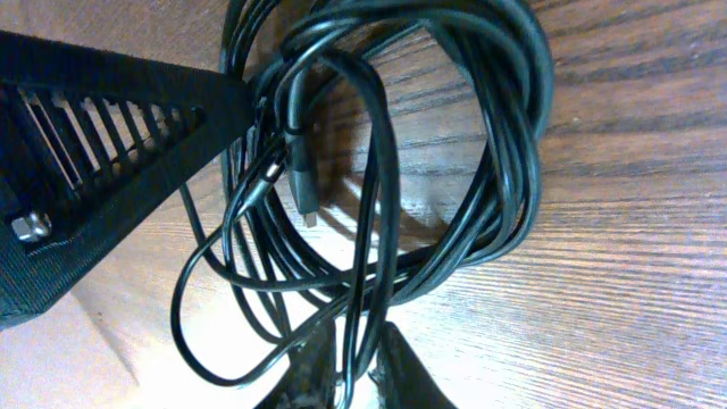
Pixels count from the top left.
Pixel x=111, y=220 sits 9 cm from the camera.
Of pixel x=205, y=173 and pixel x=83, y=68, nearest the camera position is pixel x=83, y=68.
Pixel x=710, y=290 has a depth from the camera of 8 cm.
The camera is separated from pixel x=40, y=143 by 8 cm.
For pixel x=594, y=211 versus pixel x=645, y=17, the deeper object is pixel x=594, y=211.
